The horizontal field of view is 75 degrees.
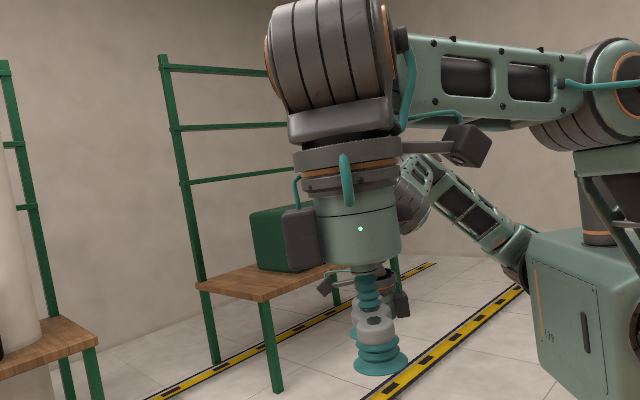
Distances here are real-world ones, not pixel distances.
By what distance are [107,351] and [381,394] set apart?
9.969 feet

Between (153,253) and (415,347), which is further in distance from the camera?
(153,253)

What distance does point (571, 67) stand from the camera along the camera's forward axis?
36.7cm

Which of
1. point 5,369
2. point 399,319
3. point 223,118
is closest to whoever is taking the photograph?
point 5,369

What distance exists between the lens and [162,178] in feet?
15.690

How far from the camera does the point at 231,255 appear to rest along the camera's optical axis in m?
5.343

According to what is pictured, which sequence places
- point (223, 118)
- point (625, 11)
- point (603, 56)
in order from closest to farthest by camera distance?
1. point (603, 56)
2. point (625, 11)
3. point (223, 118)

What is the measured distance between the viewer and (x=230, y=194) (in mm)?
5387

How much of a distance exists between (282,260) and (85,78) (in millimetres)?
2942

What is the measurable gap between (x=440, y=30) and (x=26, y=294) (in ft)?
17.490

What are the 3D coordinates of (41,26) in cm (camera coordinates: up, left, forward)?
(169.7, 272.4, 404.8)

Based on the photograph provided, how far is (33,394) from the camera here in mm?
2458

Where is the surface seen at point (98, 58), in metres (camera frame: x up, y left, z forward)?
(1.500, 2.348, 4.387)

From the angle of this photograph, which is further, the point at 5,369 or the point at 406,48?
the point at 5,369

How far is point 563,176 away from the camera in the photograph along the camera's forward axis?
15.532 feet

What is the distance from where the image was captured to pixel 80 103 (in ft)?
13.921

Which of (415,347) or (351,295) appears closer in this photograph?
(415,347)

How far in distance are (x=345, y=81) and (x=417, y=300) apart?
14.212 feet

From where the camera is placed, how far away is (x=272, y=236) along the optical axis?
3.292m

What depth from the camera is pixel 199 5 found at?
524.4 centimetres

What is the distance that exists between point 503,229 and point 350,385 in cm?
227.1

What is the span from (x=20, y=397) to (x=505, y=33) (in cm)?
564.2

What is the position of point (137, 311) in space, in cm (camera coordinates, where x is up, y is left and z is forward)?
(-121.3, 198.6, 450.4)
